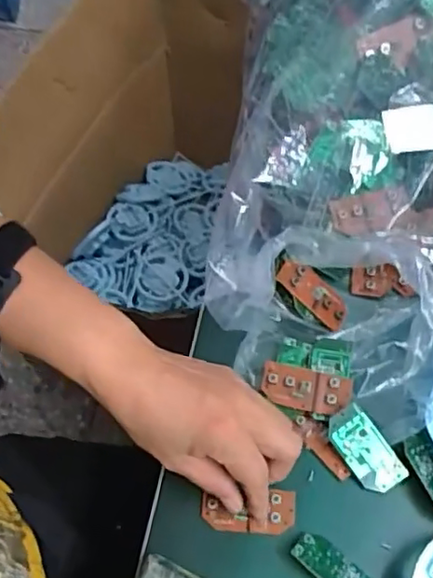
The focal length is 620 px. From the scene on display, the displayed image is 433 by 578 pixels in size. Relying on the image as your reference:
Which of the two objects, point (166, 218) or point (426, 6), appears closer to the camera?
point (426, 6)

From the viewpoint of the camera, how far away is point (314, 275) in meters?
0.47

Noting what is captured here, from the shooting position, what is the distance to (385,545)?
0.39 m

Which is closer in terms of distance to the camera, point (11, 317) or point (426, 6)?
point (11, 317)

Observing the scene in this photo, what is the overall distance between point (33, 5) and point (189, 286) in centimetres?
111.0

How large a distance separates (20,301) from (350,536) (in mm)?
259

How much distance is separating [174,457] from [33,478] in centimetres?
17.3

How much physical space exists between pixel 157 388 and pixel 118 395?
0.03 m

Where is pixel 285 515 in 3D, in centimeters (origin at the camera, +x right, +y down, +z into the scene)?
(4.6, 14.9, 39.1)

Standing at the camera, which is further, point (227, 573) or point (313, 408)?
point (313, 408)

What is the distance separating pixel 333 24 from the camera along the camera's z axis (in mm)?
494

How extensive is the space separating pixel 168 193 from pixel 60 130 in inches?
11.30

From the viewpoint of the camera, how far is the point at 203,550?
0.39 meters

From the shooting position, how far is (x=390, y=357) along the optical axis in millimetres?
445

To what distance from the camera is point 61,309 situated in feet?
1.21

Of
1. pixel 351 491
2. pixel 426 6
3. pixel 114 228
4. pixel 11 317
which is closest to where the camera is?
pixel 11 317

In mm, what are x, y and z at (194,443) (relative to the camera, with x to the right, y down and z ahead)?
(-13, 91, 352)

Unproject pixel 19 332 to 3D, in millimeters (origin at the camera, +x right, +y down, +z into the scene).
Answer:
(-119, 27, 368)

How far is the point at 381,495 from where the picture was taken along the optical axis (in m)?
0.40

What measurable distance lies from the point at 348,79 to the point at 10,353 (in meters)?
1.02

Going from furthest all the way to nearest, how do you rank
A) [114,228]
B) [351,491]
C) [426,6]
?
[114,228], [426,6], [351,491]

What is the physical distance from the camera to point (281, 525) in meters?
0.39

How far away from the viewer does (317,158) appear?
1.563ft
